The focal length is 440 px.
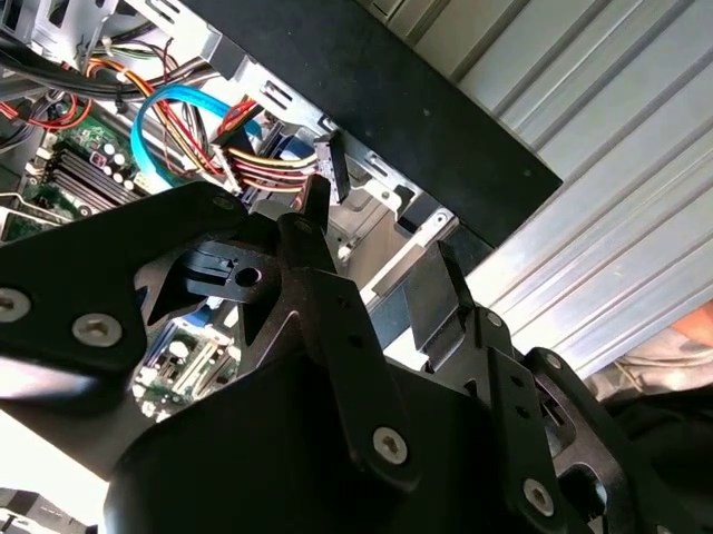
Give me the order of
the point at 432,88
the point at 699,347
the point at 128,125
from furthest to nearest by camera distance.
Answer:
the point at 699,347 → the point at 128,125 → the point at 432,88

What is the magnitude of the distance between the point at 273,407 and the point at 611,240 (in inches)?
14.39

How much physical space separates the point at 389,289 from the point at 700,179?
0.283 metres

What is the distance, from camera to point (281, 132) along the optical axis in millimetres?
183

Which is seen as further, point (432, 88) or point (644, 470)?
point (432, 88)

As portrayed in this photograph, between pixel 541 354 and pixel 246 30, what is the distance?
0.448ft

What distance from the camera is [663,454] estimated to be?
2.010 feet

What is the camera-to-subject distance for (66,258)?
0.071 meters

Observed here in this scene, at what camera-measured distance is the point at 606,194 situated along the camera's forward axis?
1.110 ft

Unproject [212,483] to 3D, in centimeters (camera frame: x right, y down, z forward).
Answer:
(-1.8, 2.8, 5.6)

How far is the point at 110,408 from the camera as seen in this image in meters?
0.065

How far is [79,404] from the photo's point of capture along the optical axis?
6.3cm

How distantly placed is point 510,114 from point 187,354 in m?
0.362

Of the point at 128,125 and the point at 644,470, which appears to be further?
the point at 128,125

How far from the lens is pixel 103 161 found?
336 mm

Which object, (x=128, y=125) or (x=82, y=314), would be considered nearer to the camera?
(x=82, y=314)

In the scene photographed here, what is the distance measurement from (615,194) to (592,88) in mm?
85

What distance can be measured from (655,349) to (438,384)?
690 millimetres

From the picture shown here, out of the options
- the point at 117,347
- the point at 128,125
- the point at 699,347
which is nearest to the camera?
the point at 117,347

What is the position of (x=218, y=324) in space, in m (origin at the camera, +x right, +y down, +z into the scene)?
(-0.073, 0.032, 0.236)

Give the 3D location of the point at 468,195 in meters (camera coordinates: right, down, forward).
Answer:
(0.043, -0.026, 0.167)

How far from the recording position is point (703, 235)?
0.345m

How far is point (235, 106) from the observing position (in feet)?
0.690
